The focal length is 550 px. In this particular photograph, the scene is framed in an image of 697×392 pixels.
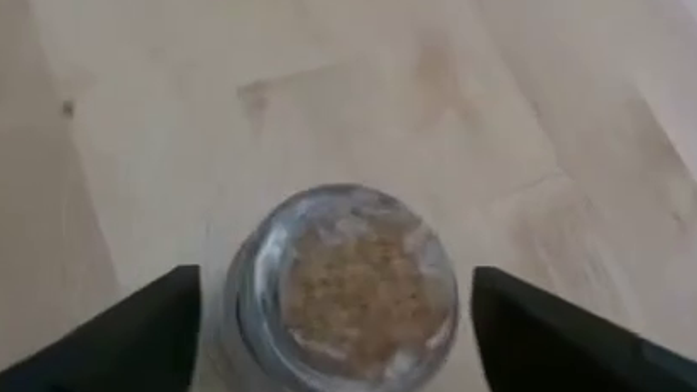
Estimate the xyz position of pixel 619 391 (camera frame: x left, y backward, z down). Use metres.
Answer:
(-0.032, -0.069, 0.023)

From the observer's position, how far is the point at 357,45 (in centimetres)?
17.8

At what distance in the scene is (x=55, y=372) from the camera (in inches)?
2.35

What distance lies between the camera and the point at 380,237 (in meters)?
0.11

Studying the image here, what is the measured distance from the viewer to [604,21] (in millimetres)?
218

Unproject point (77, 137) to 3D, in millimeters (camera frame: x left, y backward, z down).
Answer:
(72, -139, -16)

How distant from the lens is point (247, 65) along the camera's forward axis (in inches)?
6.40

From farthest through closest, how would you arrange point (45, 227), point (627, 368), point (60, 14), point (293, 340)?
point (60, 14) → point (45, 227) → point (293, 340) → point (627, 368)

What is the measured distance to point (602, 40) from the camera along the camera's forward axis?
21.4 cm

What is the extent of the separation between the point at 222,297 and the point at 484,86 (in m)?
0.11

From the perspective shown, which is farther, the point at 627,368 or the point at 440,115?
the point at 440,115

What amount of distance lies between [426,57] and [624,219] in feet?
0.27

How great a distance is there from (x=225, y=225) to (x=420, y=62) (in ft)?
0.28

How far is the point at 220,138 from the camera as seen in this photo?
0.498 feet

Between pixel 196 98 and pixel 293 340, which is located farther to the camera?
pixel 196 98

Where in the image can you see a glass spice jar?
(341,288)

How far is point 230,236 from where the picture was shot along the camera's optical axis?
0.470 ft
